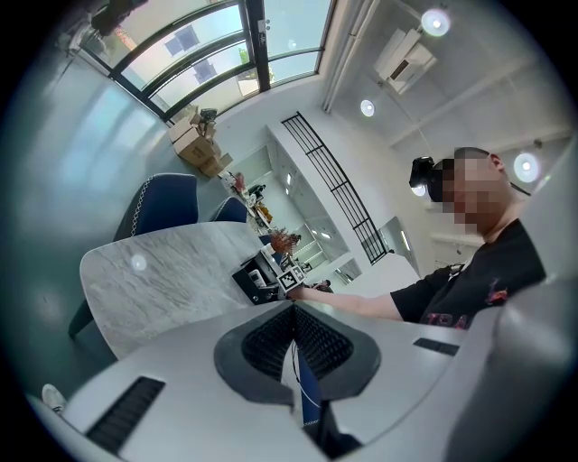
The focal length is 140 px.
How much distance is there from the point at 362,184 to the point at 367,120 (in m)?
2.35

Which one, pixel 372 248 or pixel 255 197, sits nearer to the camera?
pixel 255 197

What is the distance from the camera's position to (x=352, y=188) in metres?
4.01

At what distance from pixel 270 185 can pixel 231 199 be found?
5.75 metres

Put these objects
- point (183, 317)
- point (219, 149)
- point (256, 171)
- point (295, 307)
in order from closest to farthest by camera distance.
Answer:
point (295, 307) → point (183, 317) → point (219, 149) → point (256, 171)

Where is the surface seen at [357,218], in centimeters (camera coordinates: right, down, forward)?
(216.3, -47.0, 417.6)

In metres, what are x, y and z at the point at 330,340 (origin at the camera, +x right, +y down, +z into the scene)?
(0.023, 0.062, 0.065)

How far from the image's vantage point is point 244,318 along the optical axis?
0.252 ft

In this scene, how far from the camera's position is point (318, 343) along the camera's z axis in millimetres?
74

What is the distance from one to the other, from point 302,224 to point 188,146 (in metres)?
5.19

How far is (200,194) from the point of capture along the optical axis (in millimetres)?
2279

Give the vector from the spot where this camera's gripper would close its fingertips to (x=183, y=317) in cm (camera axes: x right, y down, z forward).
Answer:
(-22.0, 11.4, 9.5)

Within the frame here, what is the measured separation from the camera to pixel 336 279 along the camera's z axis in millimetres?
5091

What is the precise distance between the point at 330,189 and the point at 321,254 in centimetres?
317.8

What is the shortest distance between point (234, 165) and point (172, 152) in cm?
294.2

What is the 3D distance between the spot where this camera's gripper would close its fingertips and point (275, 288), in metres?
0.41

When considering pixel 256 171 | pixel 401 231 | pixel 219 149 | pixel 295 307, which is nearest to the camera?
pixel 295 307

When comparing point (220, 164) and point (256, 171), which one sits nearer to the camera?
point (220, 164)

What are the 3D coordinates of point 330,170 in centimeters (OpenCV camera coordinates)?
(125.1, -200.6, 401.8)

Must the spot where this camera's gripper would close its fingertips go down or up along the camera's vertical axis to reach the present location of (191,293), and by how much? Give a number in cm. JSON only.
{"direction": "down", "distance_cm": 8.6}

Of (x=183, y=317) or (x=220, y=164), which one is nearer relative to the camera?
(x=183, y=317)

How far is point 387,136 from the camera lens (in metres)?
3.39

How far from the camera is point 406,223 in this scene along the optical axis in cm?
411.5

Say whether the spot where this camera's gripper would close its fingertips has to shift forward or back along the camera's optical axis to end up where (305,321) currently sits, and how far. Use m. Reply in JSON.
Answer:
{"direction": "back", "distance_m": 0.022}

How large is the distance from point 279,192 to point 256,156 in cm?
193.1

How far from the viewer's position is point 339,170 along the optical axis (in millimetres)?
4018

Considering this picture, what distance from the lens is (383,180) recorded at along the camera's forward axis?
3969mm
